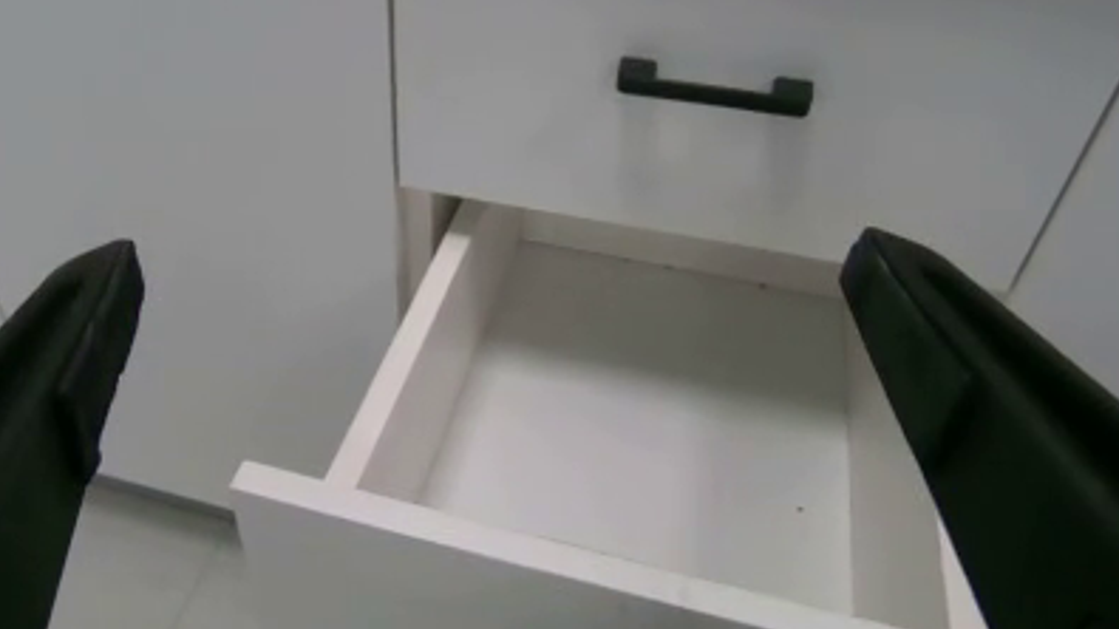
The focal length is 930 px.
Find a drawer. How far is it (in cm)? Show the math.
Position in the image: (956, 4)
Opposite edges: (397, 42), (1105, 98)
Size in pixels = sqrt((1105 - 397)^2 + (98 - 42)^2) = 710 px
Actual size ≈ 37.0 cm
Depth = focal length * actual size / size in pixels = 930 * 37.0 / 710 = 48.5 cm
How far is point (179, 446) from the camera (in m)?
0.866
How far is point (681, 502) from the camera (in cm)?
64.2
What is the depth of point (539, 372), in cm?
72.3
